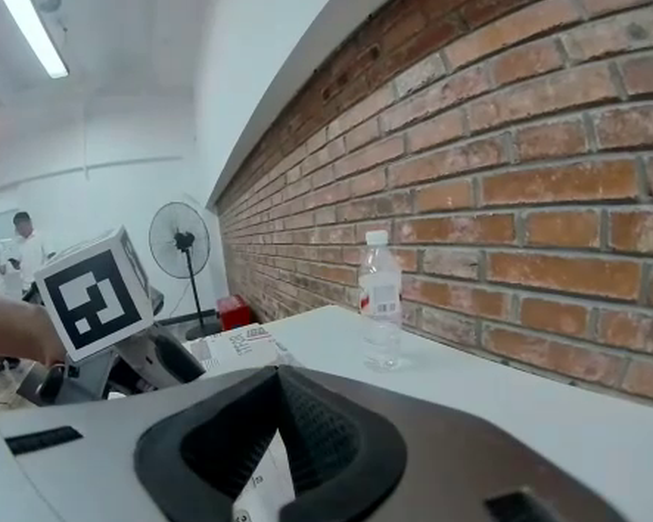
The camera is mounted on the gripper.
In this image, the depth of the surface at column 139, row 149 is roughly 195 cm.
In this image, the depth of the surface at column 279, row 326 is roughly 57 cm.
In this image, the depth of the surface at column 361, row 149 is roughly 51 cm.
In this image, the depth of the surface at column 351, row 336 is roughly 49 cm.
In this image, the depth of the surface at column 246, row 173 is roughly 127 cm.
